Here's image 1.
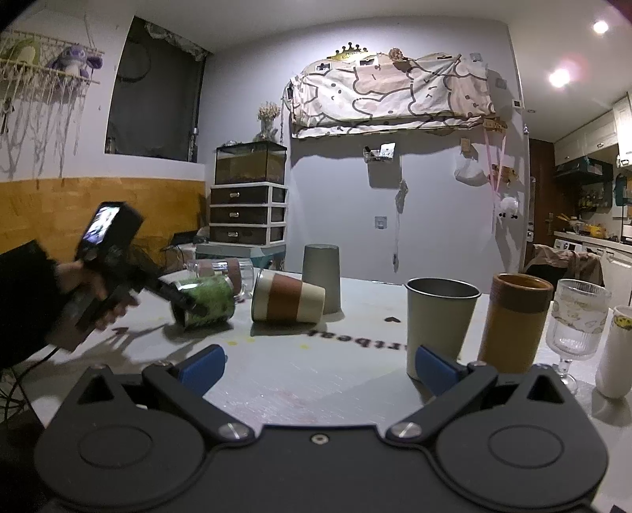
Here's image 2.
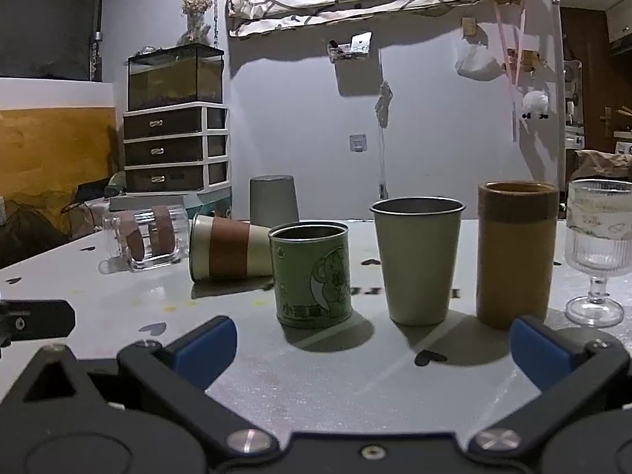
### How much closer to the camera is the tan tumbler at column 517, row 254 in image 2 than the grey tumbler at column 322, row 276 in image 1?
17.1 centimeters

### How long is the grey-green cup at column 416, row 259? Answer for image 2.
approximately 12.2 centimeters

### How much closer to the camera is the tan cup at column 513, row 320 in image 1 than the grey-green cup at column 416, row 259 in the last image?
10.5 centimeters

